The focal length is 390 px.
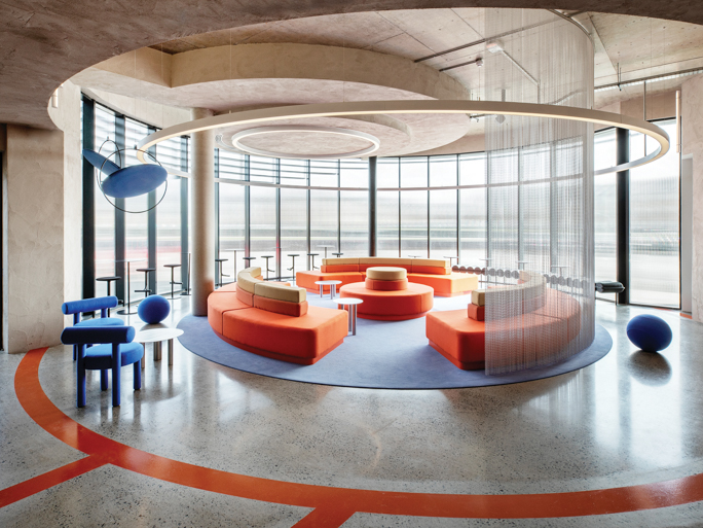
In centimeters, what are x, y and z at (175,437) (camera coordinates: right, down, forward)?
(-165, 163, 370)

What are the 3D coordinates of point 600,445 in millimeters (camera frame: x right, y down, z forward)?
(2271, 1647, 3482)

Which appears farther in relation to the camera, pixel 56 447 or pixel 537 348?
pixel 537 348

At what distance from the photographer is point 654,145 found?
9852 millimetres

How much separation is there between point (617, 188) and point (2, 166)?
1363cm

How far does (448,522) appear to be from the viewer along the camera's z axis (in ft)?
8.45

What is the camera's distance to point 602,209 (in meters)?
11.0

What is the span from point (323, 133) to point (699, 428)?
829cm

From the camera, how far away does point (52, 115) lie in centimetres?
659

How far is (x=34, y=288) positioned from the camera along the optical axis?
6887 millimetres

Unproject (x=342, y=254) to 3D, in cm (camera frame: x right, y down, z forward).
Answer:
(-34, -37, 1567)

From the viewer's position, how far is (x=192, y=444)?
3.58 metres

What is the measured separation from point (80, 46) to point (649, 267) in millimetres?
12450

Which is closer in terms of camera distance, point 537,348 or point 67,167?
point 537,348

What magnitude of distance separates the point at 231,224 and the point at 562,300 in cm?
1167

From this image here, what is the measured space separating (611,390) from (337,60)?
21.9 feet

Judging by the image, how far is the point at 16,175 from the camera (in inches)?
263

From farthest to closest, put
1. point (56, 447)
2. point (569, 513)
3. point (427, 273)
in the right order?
point (427, 273) → point (56, 447) → point (569, 513)

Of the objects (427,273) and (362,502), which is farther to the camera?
(427,273)

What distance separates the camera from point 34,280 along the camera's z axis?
688 cm

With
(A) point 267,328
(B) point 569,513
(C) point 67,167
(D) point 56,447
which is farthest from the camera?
(C) point 67,167

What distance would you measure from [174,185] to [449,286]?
915 centimetres

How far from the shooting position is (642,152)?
10082 mm
